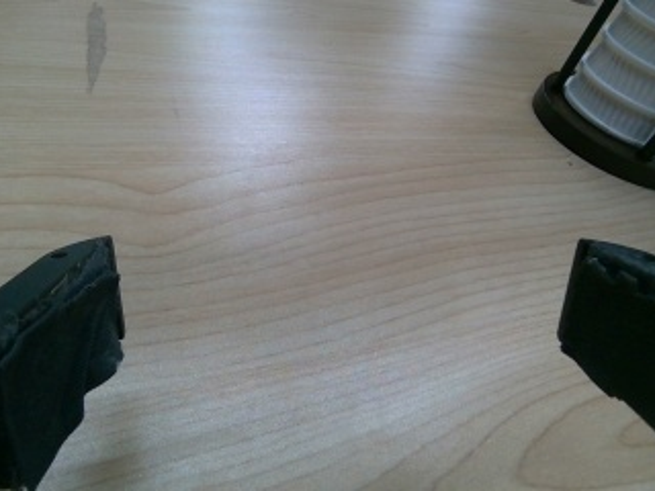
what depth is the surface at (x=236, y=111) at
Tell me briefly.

Somewhere near 7.9 inches.

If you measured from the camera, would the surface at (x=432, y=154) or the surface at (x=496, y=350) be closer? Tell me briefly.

The surface at (x=496, y=350).

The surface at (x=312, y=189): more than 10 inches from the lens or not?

no

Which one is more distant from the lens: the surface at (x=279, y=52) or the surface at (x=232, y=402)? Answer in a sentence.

The surface at (x=279, y=52) is farther.

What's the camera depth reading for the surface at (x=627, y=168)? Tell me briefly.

About 9.4 inches from the camera.

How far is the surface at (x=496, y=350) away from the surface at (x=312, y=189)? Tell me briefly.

approx 3.5 inches

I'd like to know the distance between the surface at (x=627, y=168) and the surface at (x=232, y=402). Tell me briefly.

roughly 9.1 inches

